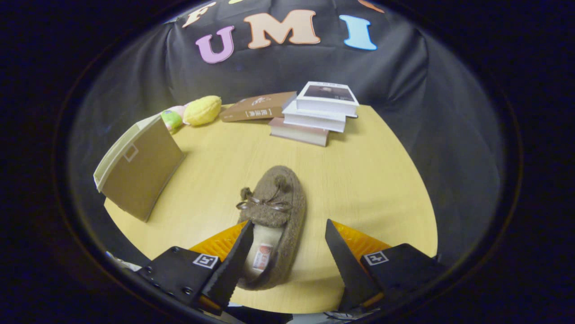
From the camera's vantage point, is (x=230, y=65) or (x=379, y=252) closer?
(x=379, y=252)

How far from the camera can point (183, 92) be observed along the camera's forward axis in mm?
729

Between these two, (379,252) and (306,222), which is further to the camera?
(306,222)

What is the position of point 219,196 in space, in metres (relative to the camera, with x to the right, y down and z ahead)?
(-0.158, 0.073, 0.290)

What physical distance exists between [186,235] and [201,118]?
0.473 meters

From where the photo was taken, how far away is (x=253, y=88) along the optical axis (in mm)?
731

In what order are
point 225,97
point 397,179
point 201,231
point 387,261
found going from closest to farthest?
point 387,261, point 201,231, point 397,179, point 225,97

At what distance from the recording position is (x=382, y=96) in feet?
1.910

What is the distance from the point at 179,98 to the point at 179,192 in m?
1.002

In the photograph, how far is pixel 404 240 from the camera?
185 mm

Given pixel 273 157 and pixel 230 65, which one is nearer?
pixel 273 157

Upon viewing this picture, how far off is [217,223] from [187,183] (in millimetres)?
171

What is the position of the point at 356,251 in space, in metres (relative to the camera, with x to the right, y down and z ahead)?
(0.046, 0.068, 0.082)

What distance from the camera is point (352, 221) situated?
23.2 centimetres

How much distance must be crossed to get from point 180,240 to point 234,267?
0.849 feet

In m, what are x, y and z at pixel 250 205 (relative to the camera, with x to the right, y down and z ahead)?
(-0.055, 0.059, 0.189)

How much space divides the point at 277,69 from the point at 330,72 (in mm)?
278

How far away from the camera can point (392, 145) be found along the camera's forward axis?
1.132 ft

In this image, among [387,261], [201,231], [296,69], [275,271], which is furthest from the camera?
[296,69]

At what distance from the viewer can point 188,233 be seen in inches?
8.84

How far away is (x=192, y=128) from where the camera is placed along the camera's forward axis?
512mm

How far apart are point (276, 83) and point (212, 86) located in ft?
1.439

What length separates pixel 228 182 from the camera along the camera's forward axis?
1.040 feet
